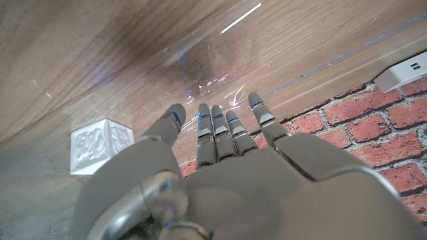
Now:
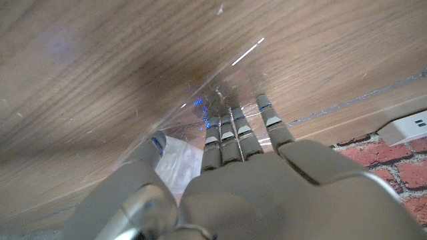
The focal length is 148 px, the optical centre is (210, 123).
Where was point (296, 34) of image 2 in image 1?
out of view
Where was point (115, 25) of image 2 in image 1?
out of view
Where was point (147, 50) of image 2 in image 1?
out of view
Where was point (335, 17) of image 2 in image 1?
out of view
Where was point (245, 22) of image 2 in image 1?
out of view
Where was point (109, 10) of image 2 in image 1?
out of view
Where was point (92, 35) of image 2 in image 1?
out of view
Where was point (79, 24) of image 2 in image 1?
out of view
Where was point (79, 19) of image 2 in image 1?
out of view
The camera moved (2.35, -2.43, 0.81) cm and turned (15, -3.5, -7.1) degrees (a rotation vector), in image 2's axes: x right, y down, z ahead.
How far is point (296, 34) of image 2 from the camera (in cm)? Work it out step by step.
Match in image 1: out of view, so can't triangulate
Depth by eye ≈ 9.7 cm
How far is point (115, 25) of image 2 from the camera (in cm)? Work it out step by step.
Match in image 1: out of view, so can't triangulate
Depth by eye ≈ 7.7 cm
